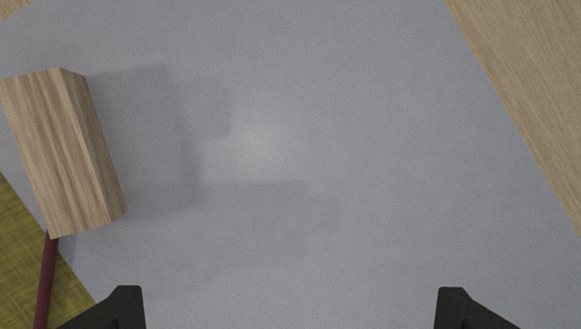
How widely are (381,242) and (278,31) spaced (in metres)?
0.186

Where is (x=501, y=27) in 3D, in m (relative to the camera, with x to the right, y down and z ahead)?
(0.794, -0.516, 1.228)

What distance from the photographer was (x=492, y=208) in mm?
284

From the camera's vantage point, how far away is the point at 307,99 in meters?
0.248

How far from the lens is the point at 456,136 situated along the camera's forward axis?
0.272 metres

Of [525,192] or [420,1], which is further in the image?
[525,192]

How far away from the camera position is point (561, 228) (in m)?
0.298

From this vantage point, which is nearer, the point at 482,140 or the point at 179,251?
the point at 179,251

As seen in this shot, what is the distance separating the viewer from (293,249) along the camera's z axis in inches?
10.18

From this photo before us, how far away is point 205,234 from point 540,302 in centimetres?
30.9

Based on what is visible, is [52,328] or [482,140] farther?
[482,140]

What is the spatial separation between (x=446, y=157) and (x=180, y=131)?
0.698 ft

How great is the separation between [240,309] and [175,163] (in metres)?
0.124

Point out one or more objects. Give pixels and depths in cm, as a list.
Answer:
- block (63, 150): 19.6 cm
- pen (45, 282): 22.4 cm

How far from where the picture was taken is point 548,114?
1.298 m

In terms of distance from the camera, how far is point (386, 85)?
25.7cm

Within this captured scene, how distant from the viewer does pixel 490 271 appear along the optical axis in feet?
0.952

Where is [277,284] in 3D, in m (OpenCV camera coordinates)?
(-0.010, 0.095, 0.259)
